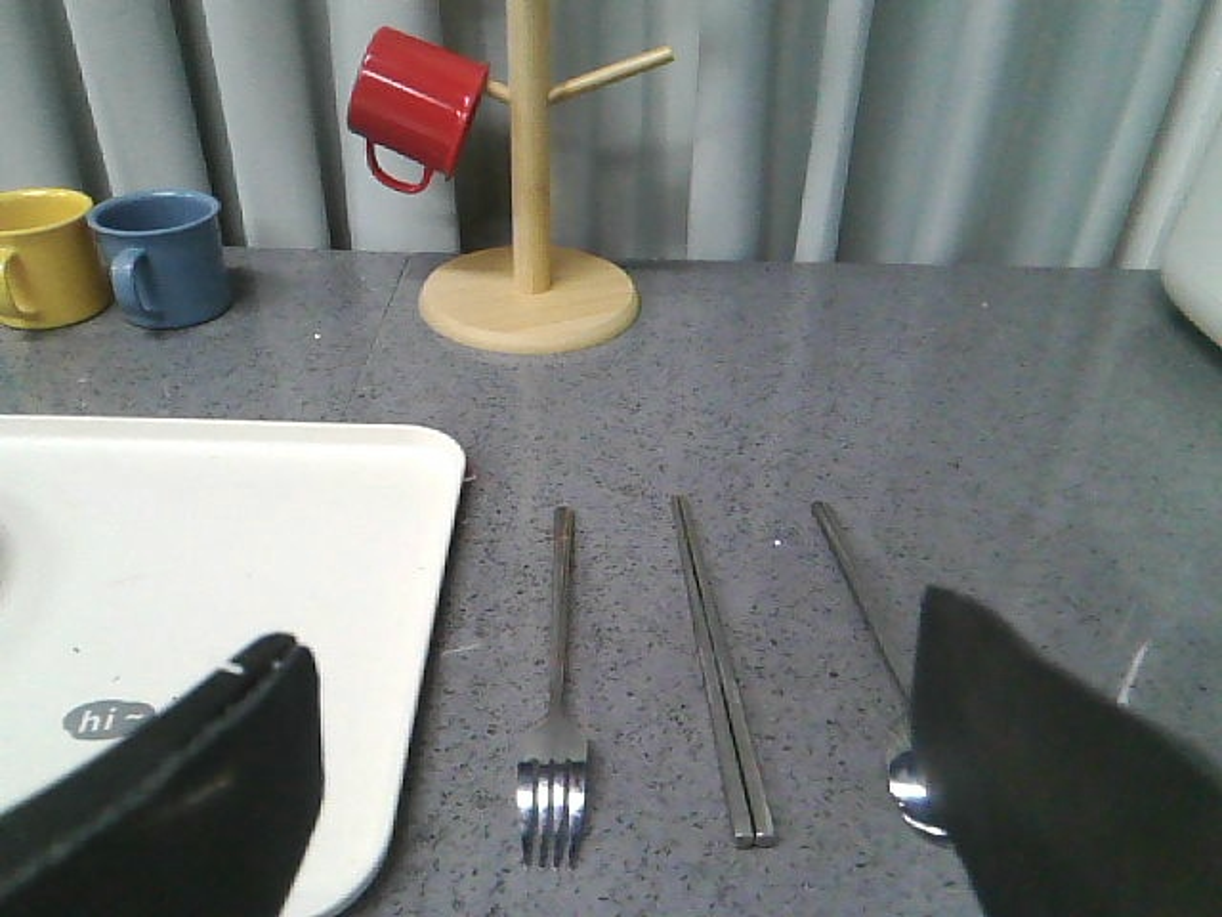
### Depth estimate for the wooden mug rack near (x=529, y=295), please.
0.630 meters

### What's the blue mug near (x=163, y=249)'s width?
0.065 meters

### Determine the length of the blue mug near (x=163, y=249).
0.092 meters

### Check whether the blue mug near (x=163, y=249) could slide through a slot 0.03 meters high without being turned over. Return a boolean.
false

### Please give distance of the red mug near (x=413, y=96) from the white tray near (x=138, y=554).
0.303 meters

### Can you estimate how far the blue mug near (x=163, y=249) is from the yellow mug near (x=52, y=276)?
0.075 meters

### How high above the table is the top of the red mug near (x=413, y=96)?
0.162 meters

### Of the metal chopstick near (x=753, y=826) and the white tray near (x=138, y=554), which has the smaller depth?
the metal chopstick

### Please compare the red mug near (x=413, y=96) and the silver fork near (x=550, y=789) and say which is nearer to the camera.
the silver fork

